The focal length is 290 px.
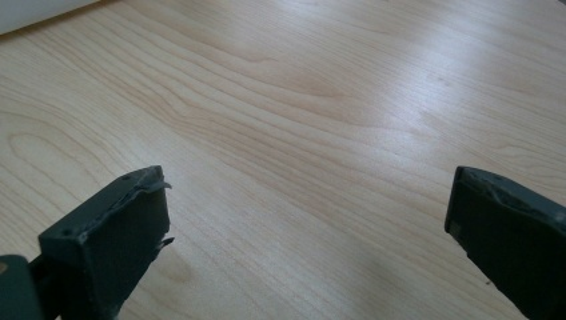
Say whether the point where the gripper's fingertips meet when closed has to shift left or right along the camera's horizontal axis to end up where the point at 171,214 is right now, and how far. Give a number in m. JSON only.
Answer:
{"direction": "left", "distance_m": 0.052}

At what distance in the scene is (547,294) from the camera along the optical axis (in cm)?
6.2

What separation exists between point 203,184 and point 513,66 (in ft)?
0.84

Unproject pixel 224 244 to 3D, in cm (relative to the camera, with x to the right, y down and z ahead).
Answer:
(-2.2, 3.2, 10.9)

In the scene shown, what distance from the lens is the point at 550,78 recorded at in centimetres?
22.5

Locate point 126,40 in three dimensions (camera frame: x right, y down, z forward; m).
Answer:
(-0.095, -0.072, 0.175)

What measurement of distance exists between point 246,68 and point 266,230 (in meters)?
0.10

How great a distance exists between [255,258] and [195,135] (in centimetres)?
6.5

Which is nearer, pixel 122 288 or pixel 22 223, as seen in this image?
pixel 122 288

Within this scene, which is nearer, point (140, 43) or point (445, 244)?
point (445, 244)

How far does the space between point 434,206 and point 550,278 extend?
0.07 m

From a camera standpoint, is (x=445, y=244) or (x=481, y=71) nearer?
(x=445, y=244)

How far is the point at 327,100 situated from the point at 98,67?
5.05 inches

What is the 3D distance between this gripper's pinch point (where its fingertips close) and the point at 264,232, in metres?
0.03

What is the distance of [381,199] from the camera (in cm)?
13.2

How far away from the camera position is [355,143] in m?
0.15

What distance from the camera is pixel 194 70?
0.17m

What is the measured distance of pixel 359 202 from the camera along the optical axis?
12.9cm

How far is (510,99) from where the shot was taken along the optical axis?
0.652 ft

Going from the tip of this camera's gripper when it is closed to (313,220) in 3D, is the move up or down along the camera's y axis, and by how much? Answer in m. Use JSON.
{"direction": "down", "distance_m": 0.019}

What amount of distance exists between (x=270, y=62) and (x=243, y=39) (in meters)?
0.03

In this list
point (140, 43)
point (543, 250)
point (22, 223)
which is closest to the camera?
point (543, 250)

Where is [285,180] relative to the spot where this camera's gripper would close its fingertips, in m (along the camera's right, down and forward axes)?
(-0.008, 0.003, 0.018)

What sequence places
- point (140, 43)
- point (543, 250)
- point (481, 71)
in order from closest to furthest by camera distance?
point (543, 250) → point (140, 43) → point (481, 71)

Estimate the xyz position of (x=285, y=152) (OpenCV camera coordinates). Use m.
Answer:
(0.001, -0.003, 0.140)

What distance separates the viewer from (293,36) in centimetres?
20.6

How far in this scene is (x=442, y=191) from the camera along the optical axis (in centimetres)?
14.0
